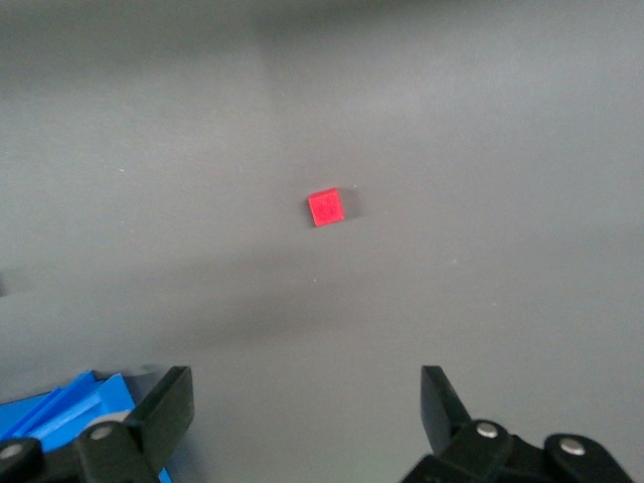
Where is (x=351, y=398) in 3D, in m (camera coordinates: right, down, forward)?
(0.041, 0.234, 0.583)

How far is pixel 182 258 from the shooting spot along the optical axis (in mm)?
533

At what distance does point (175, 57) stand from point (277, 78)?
12.5 centimetres

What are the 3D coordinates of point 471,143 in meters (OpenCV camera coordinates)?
(0.183, -0.124, 0.482)

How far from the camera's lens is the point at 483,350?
0.556 meters

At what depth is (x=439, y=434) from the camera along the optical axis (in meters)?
0.124

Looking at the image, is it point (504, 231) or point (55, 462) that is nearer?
point (55, 462)

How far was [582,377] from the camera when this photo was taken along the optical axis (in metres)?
0.563

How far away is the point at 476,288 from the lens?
53.2cm

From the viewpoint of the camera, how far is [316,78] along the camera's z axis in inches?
18.45

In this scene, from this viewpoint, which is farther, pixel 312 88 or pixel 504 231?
pixel 504 231

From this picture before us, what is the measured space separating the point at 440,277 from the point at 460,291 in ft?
0.116

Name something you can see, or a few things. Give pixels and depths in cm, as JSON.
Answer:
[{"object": "small bright red plastic cube", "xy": [324, 206], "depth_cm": 48.5}]

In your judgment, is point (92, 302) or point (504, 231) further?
point (92, 302)

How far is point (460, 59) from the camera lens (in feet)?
1.503

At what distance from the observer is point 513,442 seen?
4.03 inches

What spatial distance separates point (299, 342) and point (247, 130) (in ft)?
0.986

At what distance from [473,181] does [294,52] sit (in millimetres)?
272
